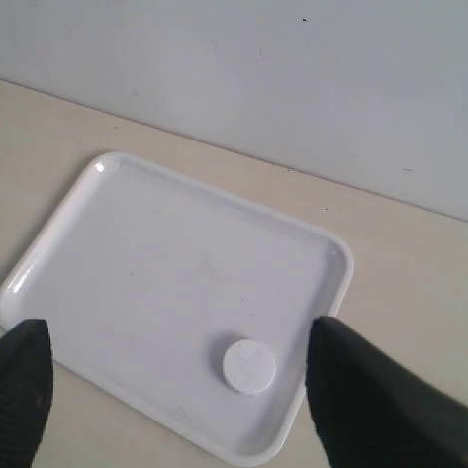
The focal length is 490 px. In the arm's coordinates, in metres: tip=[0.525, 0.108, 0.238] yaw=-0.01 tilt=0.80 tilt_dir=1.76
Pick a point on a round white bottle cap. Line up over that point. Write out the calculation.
Round white bottle cap: pixel (248, 360)
Going straight down, the gripper lands at: (239, 411)
Error right in the picture ≈ 0.009 m
Error up in the picture ≈ 0.036 m
Picture right, in the arm's axes = (cos(yaw), sin(yaw)) = (cos(-0.01), sin(-0.01)) = (1.000, -0.010)
Picture up, in the arm's axes = (-sin(yaw), cos(yaw)) = (0.010, 1.000)
Move = error right · picture right + error up · picture up = 0.009 · (1.000, -0.010) + 0.036 · (0.010, 1.000) = (0.009, 0.036) m
Goal = tip + move = (0.525, 0.108) + (0.009, 0.036) = (0.534, 0.144) m
Length of the move = √(0.009² + 0.036²) = 0.037 m
Lined up before the move (within 0.02 m)? 0.037 ≥ 0.02, so no
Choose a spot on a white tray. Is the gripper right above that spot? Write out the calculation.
White tray: pixel (153, 267)
Going straight down, the gripper lands at: (239, 411)
Error right in the picture ≈ -0.070 m
Error up in the picture ≈ 0.116 m
Picture right, in the arm's axes = (cos(yaw), sin(yaw)) = (cos(-0.01), sin(-0.01)) = (1.000, -0.010)
Picture up, in the arm's axes = (-sin(yaw), cos(yaw)) = (0.010, 1.000)
Move = error right · picture right + error up · picture up = -0.070 · (1.000, -0.010) + 0.116 · (0.010, 1.000) = (-0.069, 0.117) m
Goal = tip + move = (0.525, 0.108) + (-0.069, 0.117) = (0.456, 0.225) m
Length of the move = √((-0.069)² + 0.117²) = 0.136 m
Lined up (within 0.02 m)? 0.136 ≥ 0.02, so no
